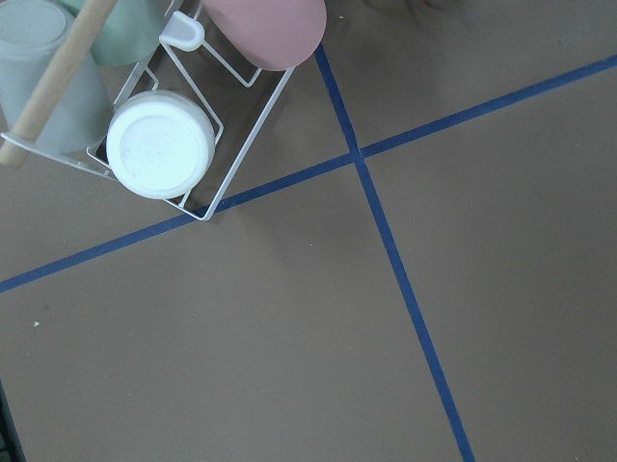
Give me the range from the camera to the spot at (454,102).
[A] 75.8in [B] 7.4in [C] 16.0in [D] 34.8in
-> C
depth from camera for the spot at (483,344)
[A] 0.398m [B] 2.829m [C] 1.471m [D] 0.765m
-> A
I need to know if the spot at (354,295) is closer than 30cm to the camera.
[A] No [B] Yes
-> A
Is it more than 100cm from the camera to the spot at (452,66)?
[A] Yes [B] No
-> B
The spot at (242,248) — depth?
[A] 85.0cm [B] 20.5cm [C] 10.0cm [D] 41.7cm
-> D
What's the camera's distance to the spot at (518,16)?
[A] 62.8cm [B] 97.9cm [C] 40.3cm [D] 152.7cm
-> C
